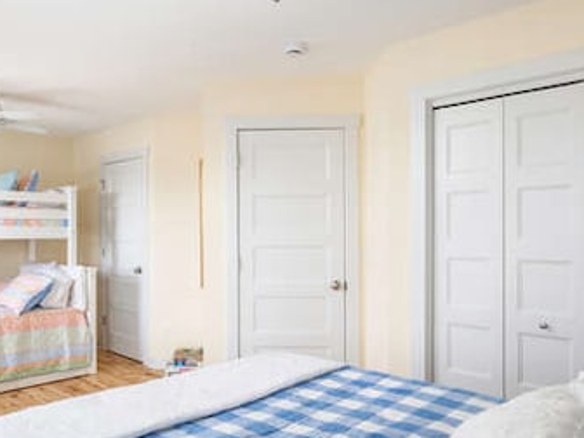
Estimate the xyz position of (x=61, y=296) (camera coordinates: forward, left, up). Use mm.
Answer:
(4391, 1964, -661)

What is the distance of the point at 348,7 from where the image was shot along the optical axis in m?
2.62

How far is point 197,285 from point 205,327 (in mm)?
721

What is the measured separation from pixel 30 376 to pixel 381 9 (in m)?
3.54

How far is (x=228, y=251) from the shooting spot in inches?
142

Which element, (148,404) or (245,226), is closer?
(148,404)

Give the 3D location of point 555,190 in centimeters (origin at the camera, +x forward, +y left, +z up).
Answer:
(275, -120, 13)

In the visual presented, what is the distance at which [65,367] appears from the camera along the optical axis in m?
4.18

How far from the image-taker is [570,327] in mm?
2706

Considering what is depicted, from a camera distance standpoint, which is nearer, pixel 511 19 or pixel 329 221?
pixel 511 19

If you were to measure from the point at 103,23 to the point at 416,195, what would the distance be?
1.87 metres

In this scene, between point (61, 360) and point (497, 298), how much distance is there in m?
3.23

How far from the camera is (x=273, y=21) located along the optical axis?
2.74m

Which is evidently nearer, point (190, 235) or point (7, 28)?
point (7, 28)

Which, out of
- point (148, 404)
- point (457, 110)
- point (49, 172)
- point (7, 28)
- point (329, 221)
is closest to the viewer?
point (148, 404)

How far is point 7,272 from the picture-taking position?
198 inches

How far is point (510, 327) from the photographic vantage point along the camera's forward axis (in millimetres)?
2875

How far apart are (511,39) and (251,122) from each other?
1564 mm

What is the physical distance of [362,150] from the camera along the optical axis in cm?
358

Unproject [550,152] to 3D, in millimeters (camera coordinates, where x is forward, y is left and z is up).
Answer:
(2773, -1186, 310)

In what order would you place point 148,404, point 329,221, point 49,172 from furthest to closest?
point 49,172, point 329,221, point 148,404

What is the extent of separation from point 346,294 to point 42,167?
139 inches

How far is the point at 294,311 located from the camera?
3.62 meters
